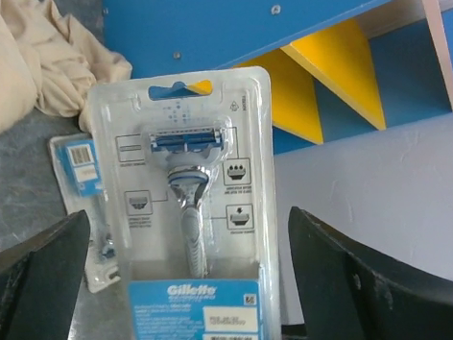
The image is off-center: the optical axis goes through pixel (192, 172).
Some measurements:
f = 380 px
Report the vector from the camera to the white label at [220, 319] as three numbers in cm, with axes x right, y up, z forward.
1.7, -8.9, 22.6

